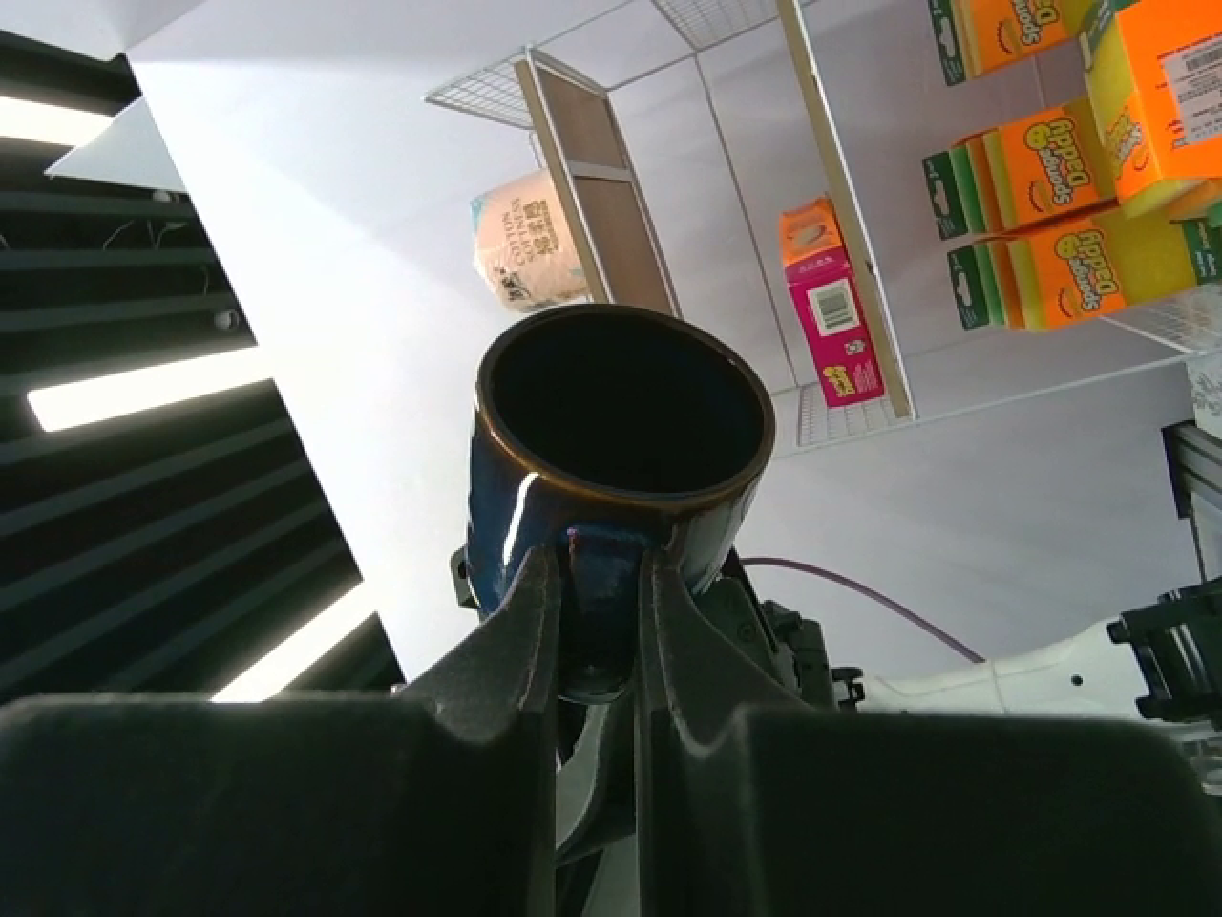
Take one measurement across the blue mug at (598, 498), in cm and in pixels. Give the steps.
True span ≈ 5.8 cm
Endpoints: (473, 445), (726, 553)
Span in the image = sqrt((726 - 473)^2 + (553 - 445)^2) = 275 px
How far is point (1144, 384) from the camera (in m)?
0.698
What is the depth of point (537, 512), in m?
0.145
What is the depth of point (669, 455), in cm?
19.1
